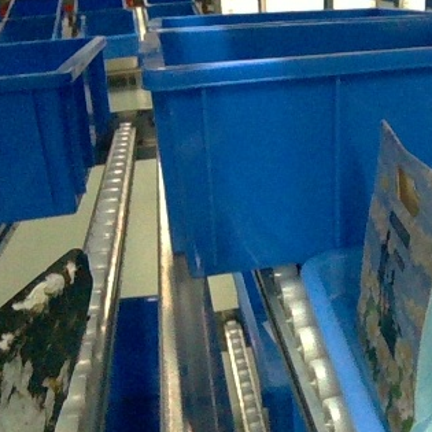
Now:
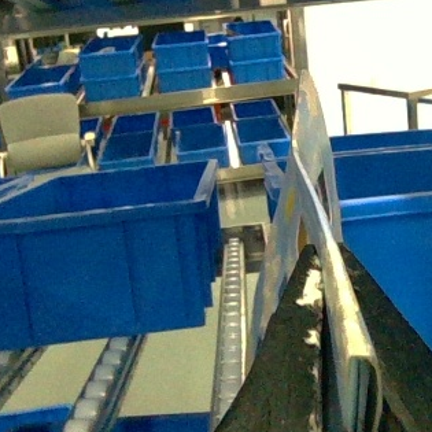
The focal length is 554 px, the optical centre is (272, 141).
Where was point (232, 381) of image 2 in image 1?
[100, 271]
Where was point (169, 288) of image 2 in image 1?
[31, 172]
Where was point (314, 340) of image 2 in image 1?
on the gripper
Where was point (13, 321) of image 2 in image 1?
out of view
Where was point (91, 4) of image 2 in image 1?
out of view
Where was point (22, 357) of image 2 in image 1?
out of view
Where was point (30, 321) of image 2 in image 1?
out of view
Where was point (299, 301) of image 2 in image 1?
on the gripper
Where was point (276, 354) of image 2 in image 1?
on the gripper
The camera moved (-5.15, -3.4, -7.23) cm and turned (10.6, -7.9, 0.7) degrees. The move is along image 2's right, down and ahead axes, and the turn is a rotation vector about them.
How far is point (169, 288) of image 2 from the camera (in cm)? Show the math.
Same point in image 1: (31, 172)
Lens distortion: small
Without the rotation = (31, 172) rotated by (-10.6, 7.9, -0.7) degrees = (113, 276)
Parallax in x = 113 - 169 = -56 px
Pixels from centre = 113 - 272 = -159 px
Depth = (focal length · move right - pixels from centre · move ahead) / parallax = (554 · (-5.15) - (-159) · (-7.23)) / (-56) = (-2853.1 - 1149.57) / (-56) = -4002.67 / (-56) = 71.5 cm
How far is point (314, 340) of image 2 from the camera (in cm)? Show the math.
Same point in image 1: it moves with the camera, so can't triangulate
Depth ≈ 7.4 cm
